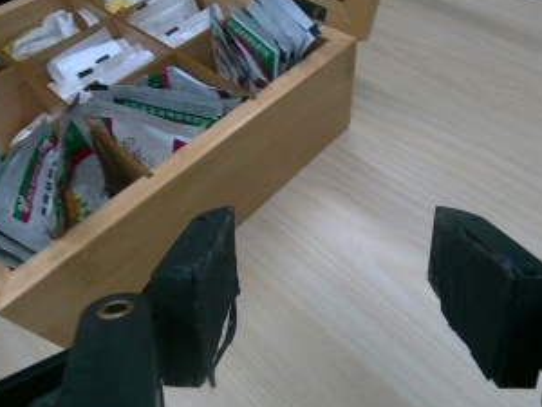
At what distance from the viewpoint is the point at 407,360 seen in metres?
0.198

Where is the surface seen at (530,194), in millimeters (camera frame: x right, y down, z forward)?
(174, -6, 250)

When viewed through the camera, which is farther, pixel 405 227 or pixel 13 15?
pixel 13 15

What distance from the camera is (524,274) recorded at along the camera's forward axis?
0.214 ft

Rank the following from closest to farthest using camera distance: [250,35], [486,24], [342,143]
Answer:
[250,35], [342,143], [486,24]

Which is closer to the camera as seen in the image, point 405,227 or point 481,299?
point 481,299

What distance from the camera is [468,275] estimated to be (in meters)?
0.080

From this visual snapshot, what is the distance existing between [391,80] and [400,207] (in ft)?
0.436

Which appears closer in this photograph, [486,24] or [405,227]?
[405,227]

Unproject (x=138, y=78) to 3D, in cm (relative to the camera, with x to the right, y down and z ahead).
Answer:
(-7.8, -7.4, 23.9)

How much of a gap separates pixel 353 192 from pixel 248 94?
0.324 feet

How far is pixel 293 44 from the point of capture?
0.723 feet

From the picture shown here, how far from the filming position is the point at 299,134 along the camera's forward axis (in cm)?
25.1

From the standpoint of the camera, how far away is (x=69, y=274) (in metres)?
0.172

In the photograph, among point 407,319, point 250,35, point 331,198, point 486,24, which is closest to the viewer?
point 407,319

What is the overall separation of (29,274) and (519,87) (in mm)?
360

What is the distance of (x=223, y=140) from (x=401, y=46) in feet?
0.798

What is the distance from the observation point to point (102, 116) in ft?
0.744

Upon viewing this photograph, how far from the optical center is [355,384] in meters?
0.195

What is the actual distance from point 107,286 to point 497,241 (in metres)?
0.174

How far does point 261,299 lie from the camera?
0.743 ft

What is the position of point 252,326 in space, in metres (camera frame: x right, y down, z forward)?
(-0.010, 0.068, 0.218)

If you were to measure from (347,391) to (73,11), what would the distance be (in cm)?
33.3
